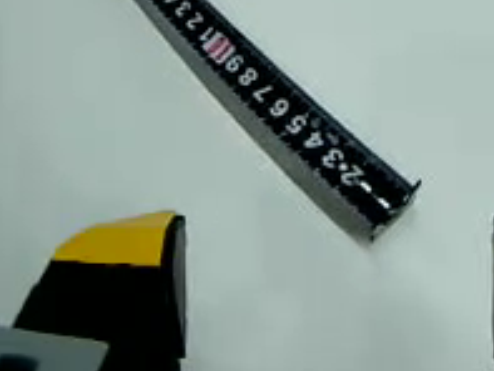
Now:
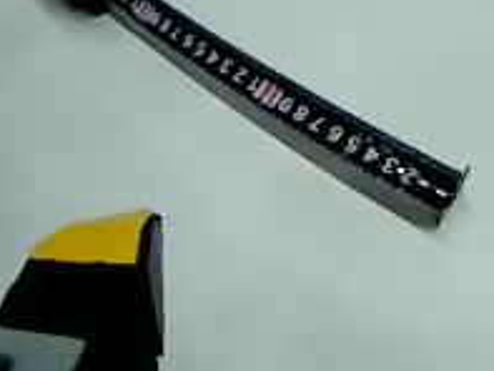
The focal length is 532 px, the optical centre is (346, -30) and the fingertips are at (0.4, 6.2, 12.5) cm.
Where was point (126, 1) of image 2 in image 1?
out of view
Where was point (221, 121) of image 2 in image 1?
[168, 68]
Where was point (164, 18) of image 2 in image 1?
out of view
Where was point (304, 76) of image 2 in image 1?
[267, 35]
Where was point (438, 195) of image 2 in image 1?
[379, 205]
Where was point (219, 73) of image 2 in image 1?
[174, 16]
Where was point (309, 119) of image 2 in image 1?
[256, 84]
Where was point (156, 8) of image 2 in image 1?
out of view
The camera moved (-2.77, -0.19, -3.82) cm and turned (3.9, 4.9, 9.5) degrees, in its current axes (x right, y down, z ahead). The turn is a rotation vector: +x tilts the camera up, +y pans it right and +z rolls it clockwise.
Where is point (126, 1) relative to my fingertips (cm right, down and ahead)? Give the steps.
Match in image 1: out of view, so can't triangulate
Estimated depth ≈ 30.6 cm
Right of the camera ≈ -13.5 cm
Down from the camera ≈ 1.9 cm
From the fingertips = (right, down, depth) - fingertips = (-13.5, 1.9, 30.6) - (0.4, 6.2, 12.5) = (-13.9, -4.3, 18.1) cm
Between the fingers? no
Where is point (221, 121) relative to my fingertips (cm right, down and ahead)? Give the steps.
Match in image 1: (168, 68)
Lens distortion: large, but it mostly cancels out here
Without the rotation = (168, 68) rotated by (-3.9, -4.9, -9.5) degrees = (135, 143)
Shift in x = 135 - 221 = -86 px
Pixels from centre = 135 - 346 = -211 px
Depth = (focal length · move right - pixels from centre · move ahead) / shift = (532 · (-2.77) - (-211) · (-3.82)) / (-86) = (-1473.64 - 806.02) / (-86) = -2279.66 / (-86) = 26.5 cm
Right of the camera ≈ -6.5 cm
Down from the camera ≈ 7.9 cm
From the fingertips = (right, down, depth) - fingertips = (-6.5, 7.9, 26.5) - (0.4, 6.2, 12.5) = (-6.9, 1.7, 14.0) cm
Between the fingers? no
